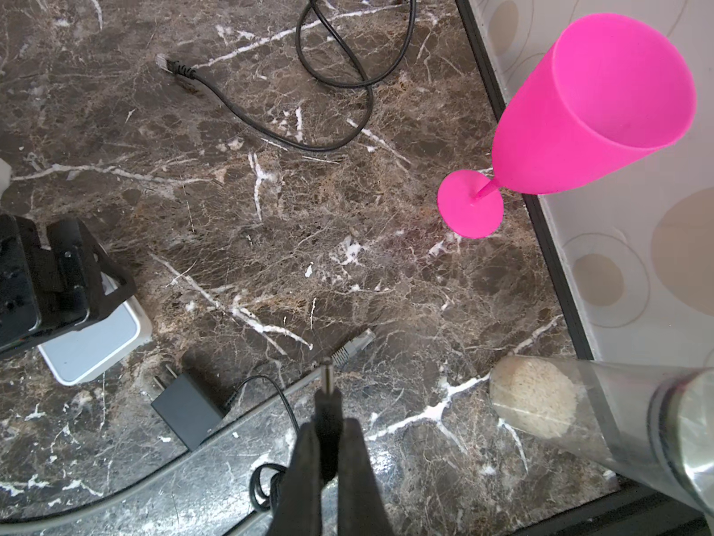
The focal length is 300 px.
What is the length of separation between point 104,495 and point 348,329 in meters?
0.233

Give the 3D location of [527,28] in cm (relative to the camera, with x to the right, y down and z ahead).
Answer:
(21.2, -28.1, 39.4)

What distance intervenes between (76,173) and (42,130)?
0.056m

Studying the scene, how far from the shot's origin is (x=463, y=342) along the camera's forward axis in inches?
12.07

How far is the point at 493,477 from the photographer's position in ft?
0.943

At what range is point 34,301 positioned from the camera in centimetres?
14.6

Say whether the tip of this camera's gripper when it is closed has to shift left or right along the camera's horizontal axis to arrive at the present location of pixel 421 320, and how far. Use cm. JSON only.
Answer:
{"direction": "right", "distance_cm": 7.1}

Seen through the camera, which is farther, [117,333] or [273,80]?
[273,80]

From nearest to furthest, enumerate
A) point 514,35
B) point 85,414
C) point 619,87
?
point 619,87 → point 85,414 → point 514,35

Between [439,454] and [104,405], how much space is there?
294mm

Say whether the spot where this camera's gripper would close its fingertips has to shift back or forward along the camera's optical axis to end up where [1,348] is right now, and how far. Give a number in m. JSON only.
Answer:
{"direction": "forward", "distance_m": 0.048}

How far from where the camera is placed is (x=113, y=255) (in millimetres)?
258

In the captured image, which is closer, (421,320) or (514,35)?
(421,320)

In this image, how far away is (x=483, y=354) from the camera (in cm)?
30.8

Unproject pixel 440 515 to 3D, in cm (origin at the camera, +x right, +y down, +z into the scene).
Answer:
(7.2, 20.3, 27.2)

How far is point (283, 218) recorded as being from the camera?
297 millimetres

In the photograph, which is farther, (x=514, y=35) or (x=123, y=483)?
(x=514, y=35)

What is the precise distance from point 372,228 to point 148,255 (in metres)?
0.217

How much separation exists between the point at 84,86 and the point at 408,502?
49.0cm

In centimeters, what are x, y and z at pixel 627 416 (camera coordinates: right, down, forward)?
(15.5, 8.0, 18.8)

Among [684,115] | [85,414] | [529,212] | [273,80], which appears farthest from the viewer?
[529,212]

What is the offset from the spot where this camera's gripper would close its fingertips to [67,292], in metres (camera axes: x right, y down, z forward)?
(-0.168, -0.036, 0.074)

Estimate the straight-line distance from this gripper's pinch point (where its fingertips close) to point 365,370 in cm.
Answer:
19.4

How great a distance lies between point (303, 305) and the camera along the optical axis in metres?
0.283

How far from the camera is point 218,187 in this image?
0.951ft

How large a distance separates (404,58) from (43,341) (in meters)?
0.416

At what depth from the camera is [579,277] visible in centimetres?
38.9
